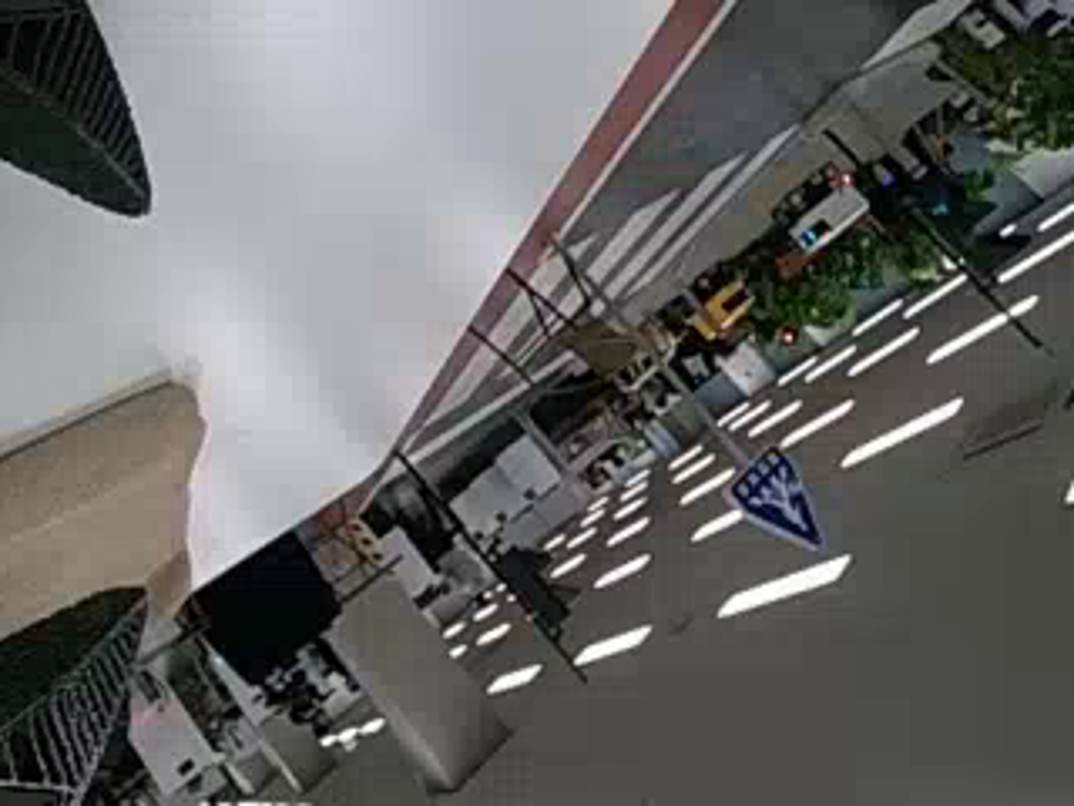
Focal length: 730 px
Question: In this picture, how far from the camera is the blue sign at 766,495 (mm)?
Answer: 3439

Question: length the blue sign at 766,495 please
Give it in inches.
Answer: 19.6

